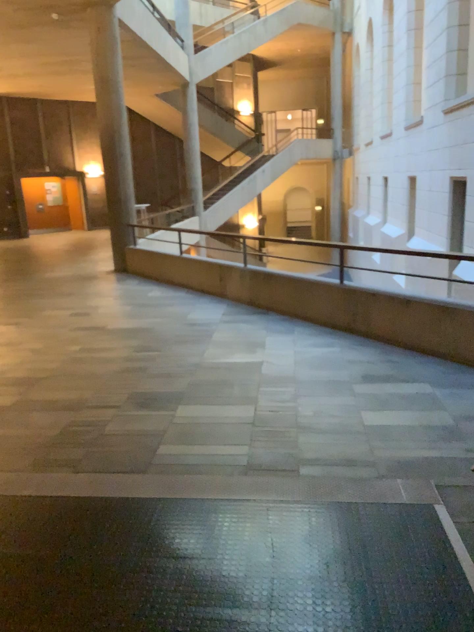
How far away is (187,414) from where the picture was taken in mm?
3885

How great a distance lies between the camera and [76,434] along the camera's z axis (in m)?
3.64

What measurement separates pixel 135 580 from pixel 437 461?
1839 mm

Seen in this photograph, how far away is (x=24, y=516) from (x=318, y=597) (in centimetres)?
155

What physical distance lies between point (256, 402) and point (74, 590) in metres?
2.10

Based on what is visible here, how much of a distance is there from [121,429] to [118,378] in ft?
3.36

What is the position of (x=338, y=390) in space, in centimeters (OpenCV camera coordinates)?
(81, 64, 421)

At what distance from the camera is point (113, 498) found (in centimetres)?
284

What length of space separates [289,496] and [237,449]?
24.7 inches

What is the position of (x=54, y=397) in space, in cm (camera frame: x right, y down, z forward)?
(-147, 71, 428)

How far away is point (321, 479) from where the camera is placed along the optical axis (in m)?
2.96

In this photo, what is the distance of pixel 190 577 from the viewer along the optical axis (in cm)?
221

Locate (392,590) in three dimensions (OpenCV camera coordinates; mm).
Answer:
(622, 1116, 2102)

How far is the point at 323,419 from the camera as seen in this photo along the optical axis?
12.2ft

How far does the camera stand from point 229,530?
2.52 m

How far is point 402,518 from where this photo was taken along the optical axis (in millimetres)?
2559

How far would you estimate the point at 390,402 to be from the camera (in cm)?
394
